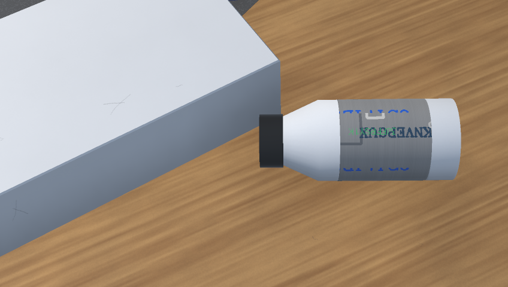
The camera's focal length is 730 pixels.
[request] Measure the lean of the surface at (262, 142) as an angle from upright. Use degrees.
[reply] 51°
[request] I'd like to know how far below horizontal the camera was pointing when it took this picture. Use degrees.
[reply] 54°
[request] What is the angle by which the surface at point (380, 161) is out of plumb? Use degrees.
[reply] 23°
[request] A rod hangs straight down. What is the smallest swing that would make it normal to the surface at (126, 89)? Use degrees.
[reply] 0°
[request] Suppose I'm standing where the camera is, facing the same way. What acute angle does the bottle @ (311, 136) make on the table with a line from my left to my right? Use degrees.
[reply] 1°
